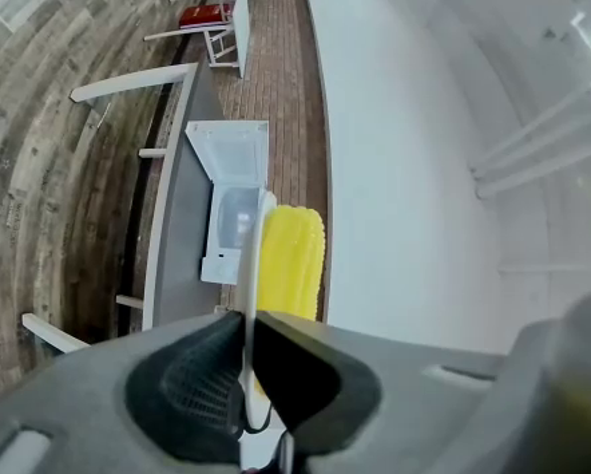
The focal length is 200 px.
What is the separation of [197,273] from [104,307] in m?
0.906

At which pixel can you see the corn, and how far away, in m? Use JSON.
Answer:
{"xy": [292, 264], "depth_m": 0.141}

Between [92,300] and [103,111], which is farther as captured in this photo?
[92,300]

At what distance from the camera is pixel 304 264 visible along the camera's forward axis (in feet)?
0.475

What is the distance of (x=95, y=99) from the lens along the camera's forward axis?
1.993ft

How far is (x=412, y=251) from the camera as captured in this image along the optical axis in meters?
1.335

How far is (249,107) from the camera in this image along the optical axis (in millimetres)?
1374

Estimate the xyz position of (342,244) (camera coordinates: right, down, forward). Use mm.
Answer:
(291, 46, 1261)

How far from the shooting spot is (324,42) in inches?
55.44

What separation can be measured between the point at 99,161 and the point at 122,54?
0.758m

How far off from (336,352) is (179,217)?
59.9 cm

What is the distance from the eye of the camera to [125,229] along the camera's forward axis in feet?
3.585

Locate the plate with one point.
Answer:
(252, 256)

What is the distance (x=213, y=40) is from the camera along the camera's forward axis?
99.6cm

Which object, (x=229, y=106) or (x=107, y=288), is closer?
(x=107, y=288)

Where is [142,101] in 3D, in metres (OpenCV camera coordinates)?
(-1.090, -1.011, 1.010)

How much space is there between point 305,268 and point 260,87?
5.904 ft

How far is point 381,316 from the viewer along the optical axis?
1.269 metres

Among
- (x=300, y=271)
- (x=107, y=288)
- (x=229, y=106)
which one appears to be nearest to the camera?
(x=300, y=271)
